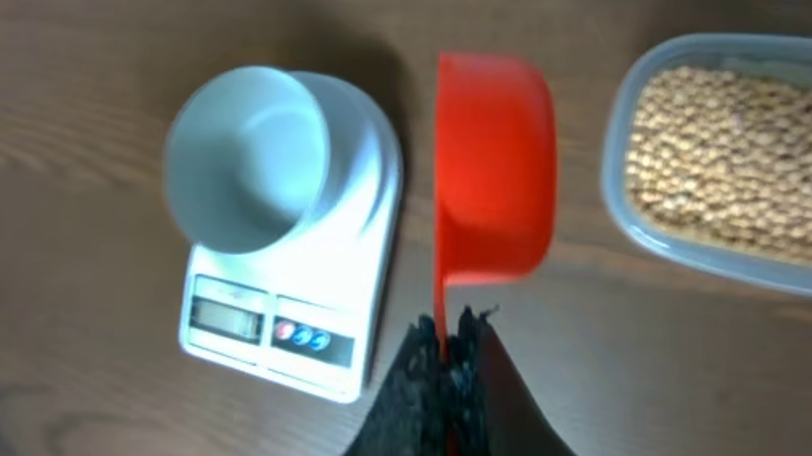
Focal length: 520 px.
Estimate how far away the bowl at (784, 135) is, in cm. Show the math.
True size ≈ 12.2 cm
Edges: (772, 287), (793, 37)
Size in pixels = √((793 − 772)² + (287 − 37)²) = 251 px
Distance = focal length × true size / size in pixels = 520 × 12.2 / 251 = 25.3 cm
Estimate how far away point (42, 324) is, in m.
0.458
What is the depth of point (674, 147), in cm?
27.7
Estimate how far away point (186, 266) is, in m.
0.423
